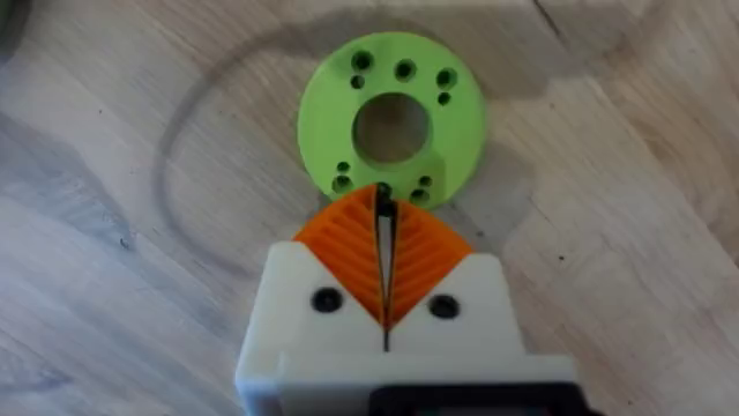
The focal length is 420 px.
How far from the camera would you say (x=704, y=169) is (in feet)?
0.73

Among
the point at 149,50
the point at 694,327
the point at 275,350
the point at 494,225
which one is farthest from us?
the point at 694,327

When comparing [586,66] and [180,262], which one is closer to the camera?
[586,66]

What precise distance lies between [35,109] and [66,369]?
6.28 inches

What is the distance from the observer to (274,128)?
8.41 inches

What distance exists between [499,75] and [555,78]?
2.8cm

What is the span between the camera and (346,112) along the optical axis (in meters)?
0.19

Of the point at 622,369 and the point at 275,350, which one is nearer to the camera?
the point at 275,350

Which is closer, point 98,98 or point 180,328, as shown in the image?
point 98,98

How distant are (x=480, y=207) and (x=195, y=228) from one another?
156 millimetres

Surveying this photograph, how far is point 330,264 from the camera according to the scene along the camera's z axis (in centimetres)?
16.4

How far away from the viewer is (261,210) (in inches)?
8.98

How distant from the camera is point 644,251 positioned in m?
0.24

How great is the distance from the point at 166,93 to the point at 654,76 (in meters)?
0.24

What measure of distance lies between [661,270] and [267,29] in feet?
0.82

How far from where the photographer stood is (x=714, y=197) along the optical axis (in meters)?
0.23

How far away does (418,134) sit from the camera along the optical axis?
21.2 cm

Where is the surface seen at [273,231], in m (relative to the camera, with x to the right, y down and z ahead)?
(-0.056, 0.016, 0.232)

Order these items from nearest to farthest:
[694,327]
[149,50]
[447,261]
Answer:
[447,261] → [149,50] → [694,327]

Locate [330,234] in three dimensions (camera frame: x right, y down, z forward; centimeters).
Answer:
(-1.8, 1.3, 17.4)

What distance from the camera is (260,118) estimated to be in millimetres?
212

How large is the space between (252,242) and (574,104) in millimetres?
183

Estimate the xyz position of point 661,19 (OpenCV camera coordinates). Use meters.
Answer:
(0.135, -0.086, 0.199)
